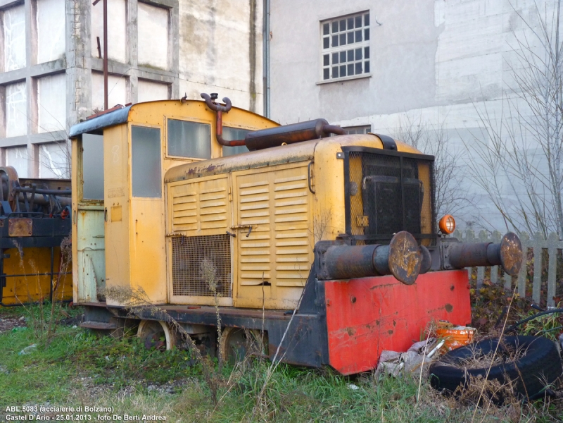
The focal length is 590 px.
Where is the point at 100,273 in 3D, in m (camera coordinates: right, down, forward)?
(-2.18, 0.75, 7.18)

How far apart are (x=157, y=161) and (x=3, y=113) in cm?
1389

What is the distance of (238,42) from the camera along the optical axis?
18.1 meters

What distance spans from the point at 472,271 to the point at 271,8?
34.1ft

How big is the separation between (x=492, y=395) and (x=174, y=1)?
51.1 feet

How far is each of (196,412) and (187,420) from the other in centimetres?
11

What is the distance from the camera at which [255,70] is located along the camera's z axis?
18.6 meters

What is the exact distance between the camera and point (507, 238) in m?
5.02

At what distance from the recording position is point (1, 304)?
846 centimetres

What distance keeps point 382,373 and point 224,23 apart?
1520 centimetres

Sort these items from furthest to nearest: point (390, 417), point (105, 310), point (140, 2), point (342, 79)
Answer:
1. point (140, 2)
2. point (342, 79)
3. point (105, 310)
4. point (390, 417)

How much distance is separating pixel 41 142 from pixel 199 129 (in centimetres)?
1176

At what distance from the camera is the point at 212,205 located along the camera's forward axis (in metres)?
5.81

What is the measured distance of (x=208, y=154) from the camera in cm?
661

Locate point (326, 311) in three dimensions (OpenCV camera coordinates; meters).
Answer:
(0.33, 0.73, 4.34)

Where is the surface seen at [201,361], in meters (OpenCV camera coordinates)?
(-0.55, 1.04, 4.12)

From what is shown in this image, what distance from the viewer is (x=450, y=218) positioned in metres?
5.40

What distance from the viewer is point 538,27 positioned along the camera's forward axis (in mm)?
11023

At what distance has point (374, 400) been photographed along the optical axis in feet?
13.1

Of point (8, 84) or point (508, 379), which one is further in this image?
point (8, 84)

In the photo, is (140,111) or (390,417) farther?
(140,111)

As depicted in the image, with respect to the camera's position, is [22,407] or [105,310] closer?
[22,407]

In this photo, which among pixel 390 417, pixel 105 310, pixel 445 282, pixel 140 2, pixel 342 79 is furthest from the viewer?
pixel 140 2
